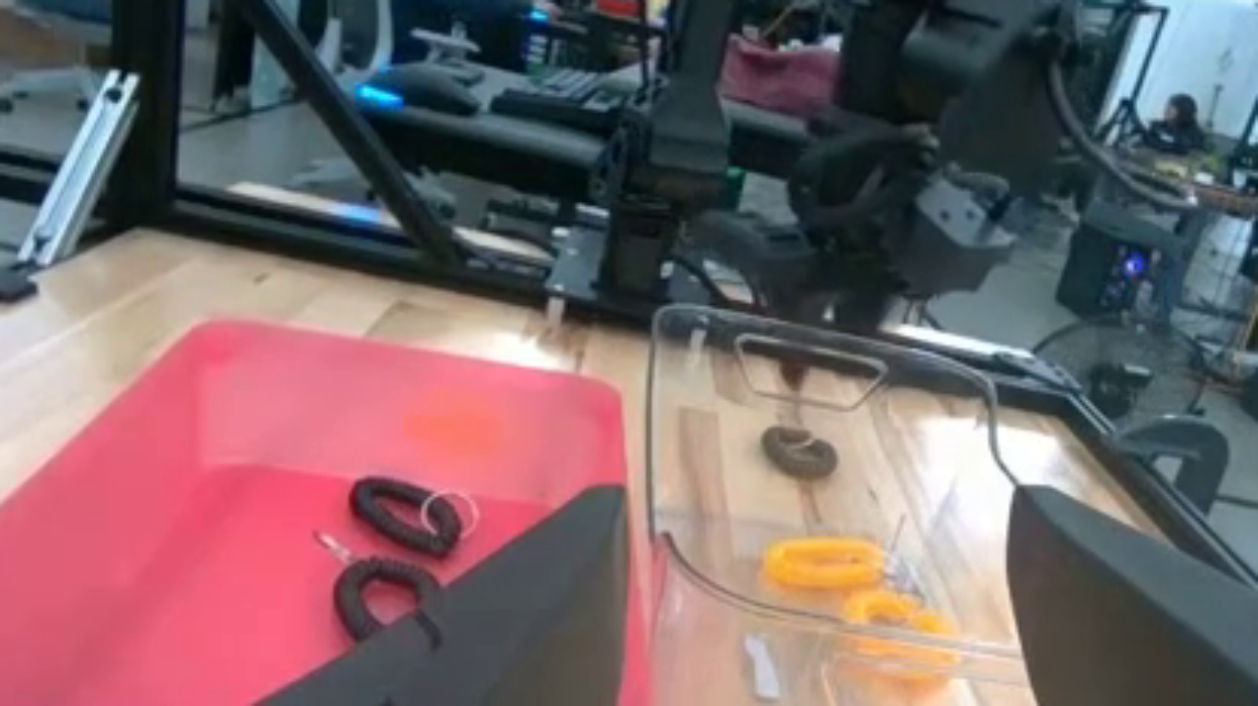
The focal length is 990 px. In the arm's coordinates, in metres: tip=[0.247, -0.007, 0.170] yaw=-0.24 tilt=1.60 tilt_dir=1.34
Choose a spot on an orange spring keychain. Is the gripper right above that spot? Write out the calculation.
Orange spring keychain: at (819, 562)
Spot straight below the gripper: below the image
Error right in the image ≈ 0.073 m
Error up in the image ≈ 0.324 m
Image right, in the arm's axes = (cos(yaw), sin(yaw)) = (cos(-0.24), sin(-0.24)) = (0.971, -0.238)
Image up, in the arm's axes = (-sin(yaw), cos(yaw)) = (0.238, 0.971)
Move = error right * image right + error up * image up = 0.073 * (0.971, -0.238) + 0.324 * (0.238, 0.971) = (0.148, 0.297) m
New position = tip + move = (0.247, -0.007) + (0.148, 0.297) = (0.395, 0.290) m
Distance to move = sqrt(0.148^2 + 0.297^2) = 0.332 m
Lined up (within 0.02 m)? 0.332 >= 0.02, so no
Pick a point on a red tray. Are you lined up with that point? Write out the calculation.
Red tray: at (125, 607)
Spot straight below the gripper: below the image
Error right in the image ≈ -0.186 m
Error up in the image ≈ 0.199 m
Image right, in the arm's axes = (cos(yaw), sin(yaw)) = (cos(-0.24), sin(-0.24)) = (0.971, -0.238)
Image up, in the arm's axes = (-sin(yaw), cos(yaw)) = (0.238, 0.971)
Move = error right * image right + error up * image up = -0.186 * (0.971, -0.238) + 0.199 * (0.238, 0.971) = (-0.133, 0.237) m
New position = tip + move = (0.247, -0.007) + (-0.133, 0.237) = (0.114, 0.230) m
Distance to move = sqrt((-0.133)^2 + 0.237^2) = 0.272 m
Lined up (within 0.02 m)? 0.272 >= 0.02, so no
